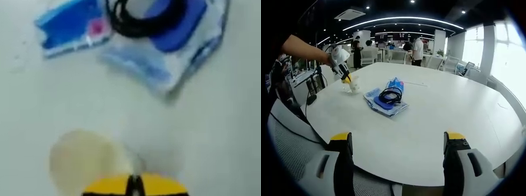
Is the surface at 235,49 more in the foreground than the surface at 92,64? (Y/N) Y
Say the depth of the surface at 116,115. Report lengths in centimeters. 22.5 centimetres
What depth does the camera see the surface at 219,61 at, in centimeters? 20.2 centimetres
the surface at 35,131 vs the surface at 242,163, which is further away the surface at 35,131
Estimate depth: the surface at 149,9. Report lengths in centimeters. 23.8 centimetres
